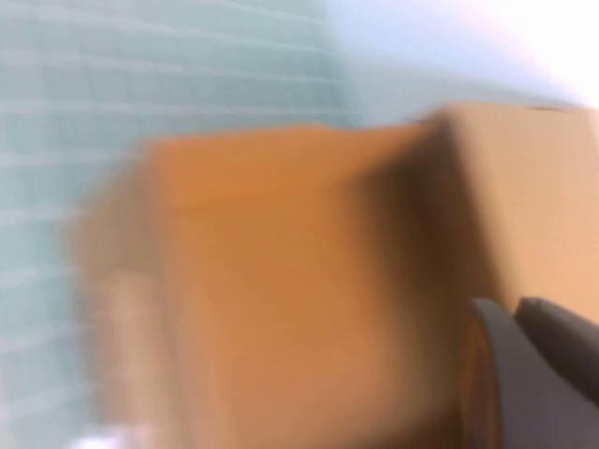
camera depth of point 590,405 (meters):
0.07
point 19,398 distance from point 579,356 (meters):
0.41
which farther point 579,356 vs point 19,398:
point 19,398
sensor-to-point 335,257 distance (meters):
0.45
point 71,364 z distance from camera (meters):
0.45
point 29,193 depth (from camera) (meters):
0.46
